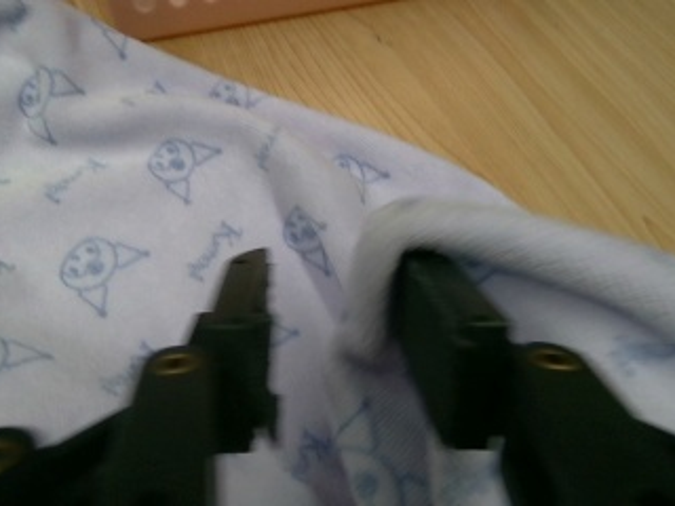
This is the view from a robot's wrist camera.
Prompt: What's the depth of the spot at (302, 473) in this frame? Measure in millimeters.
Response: Approximately 121mm.

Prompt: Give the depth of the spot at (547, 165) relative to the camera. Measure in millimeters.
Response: Approximately 228mm.

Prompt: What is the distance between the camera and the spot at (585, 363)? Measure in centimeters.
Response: Approximately 7.0cm.

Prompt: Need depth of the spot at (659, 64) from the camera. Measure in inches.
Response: Approximately 11.4in.

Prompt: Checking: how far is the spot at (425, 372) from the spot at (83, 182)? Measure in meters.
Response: Approximately 0.143m.

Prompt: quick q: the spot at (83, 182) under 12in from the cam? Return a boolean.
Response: True

